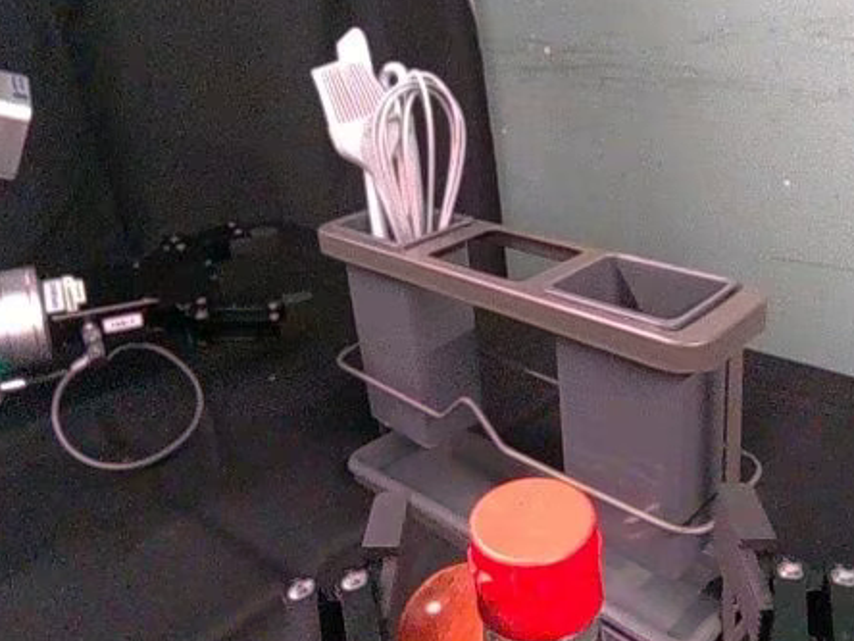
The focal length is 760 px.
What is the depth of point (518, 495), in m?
0.174
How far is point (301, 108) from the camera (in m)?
0.963
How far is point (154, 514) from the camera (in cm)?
44.4
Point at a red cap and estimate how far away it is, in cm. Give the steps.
Pixel: (537, 559)
Opposite edges: (468, 563), (602, 563)
Apparent span = 602 - 468 = 134 px
Physical span ~ 2.9 cm
Depth = focal length * physical span / apparent span = 760 * 2.9 / 134 = 16.4 cm
